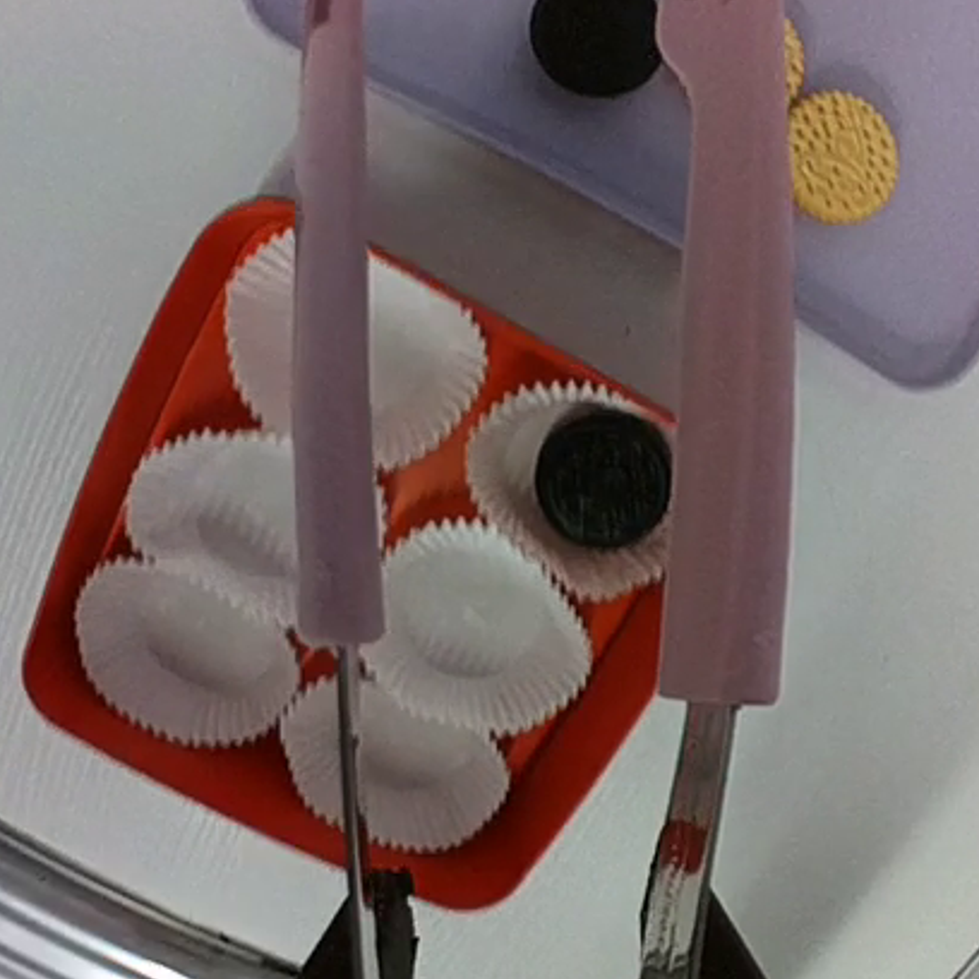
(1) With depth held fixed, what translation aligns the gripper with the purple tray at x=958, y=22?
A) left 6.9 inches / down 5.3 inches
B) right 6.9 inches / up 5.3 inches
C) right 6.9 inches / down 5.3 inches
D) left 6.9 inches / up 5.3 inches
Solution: B
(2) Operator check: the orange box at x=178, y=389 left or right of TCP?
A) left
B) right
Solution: A
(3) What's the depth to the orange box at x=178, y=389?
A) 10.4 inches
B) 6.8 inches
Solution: A
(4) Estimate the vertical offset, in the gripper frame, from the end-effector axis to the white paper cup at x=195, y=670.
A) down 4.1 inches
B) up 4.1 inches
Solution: A
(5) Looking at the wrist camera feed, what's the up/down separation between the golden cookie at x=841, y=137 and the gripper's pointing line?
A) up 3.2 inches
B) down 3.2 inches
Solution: A
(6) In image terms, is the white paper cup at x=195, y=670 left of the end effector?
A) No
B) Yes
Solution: B
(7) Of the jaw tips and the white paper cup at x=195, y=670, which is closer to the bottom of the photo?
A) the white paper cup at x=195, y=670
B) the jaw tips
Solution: B
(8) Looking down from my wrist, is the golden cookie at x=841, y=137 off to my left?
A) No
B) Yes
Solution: A
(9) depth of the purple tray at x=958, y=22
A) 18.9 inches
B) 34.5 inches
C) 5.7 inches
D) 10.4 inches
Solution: D
